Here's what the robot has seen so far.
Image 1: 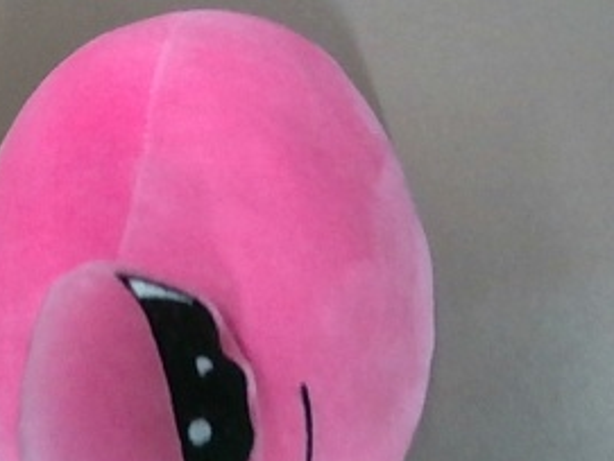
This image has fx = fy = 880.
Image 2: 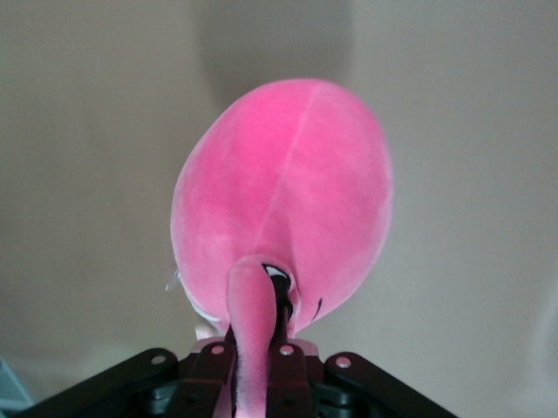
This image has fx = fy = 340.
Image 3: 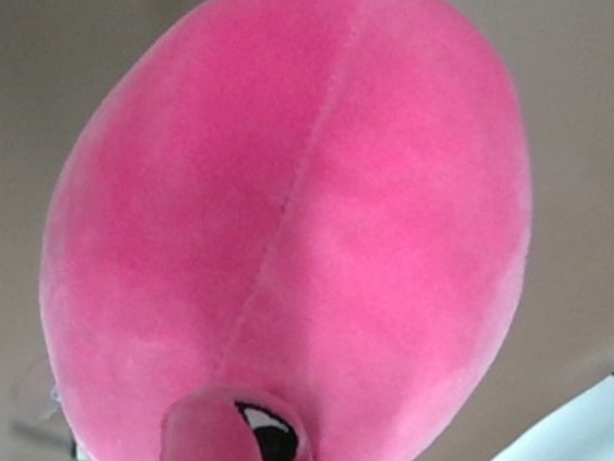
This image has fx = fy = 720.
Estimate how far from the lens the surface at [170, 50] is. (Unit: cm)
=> About 19.1cm.
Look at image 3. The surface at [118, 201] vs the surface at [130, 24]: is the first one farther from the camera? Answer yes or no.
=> No.
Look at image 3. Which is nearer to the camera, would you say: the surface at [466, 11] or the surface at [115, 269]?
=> The surface at [115, 269].
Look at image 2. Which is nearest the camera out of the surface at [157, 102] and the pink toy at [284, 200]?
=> The pink toy at [284, 200].
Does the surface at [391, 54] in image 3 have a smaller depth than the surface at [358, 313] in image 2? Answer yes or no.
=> Yes.
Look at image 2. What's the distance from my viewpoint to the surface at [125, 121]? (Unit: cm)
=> About 45.1cm.
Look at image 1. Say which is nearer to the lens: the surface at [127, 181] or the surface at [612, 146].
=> The surface at [127, 181].
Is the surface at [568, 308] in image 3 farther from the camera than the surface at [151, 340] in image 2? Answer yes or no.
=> Yes.
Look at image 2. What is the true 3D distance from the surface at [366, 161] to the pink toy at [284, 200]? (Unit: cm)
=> About 7.6cm.
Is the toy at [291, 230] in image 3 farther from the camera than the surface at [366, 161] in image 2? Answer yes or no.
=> No.
